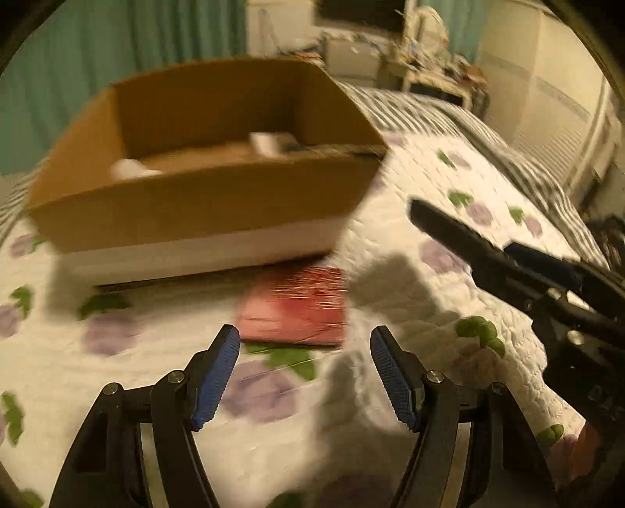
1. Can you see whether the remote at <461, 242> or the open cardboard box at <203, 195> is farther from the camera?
The remote
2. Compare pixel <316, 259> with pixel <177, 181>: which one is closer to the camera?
Pixel <177, 181>
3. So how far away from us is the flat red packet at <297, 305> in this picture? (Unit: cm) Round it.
About 15cm
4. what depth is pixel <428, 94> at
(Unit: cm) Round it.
About 159cm
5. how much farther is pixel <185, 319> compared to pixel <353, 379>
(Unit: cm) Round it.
About 2cm
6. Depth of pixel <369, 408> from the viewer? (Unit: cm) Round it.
About 11cm
